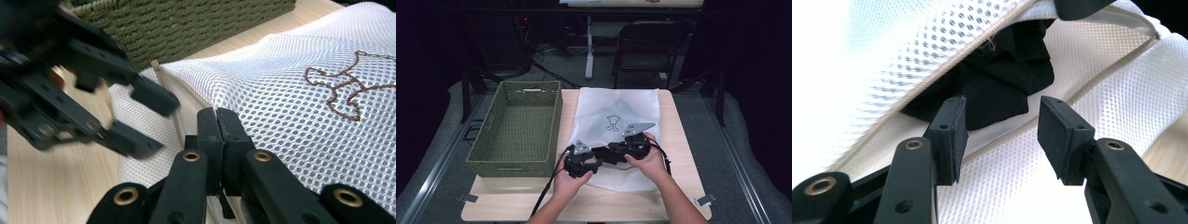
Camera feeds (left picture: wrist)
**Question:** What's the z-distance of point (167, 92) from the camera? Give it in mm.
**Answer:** 168

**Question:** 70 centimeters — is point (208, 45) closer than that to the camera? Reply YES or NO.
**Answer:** YES

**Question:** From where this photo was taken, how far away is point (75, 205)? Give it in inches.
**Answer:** 8.1

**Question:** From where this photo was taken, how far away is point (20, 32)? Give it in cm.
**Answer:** 10.4

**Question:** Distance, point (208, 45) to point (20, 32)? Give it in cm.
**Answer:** 26.6

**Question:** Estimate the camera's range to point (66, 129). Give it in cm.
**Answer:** 11.4

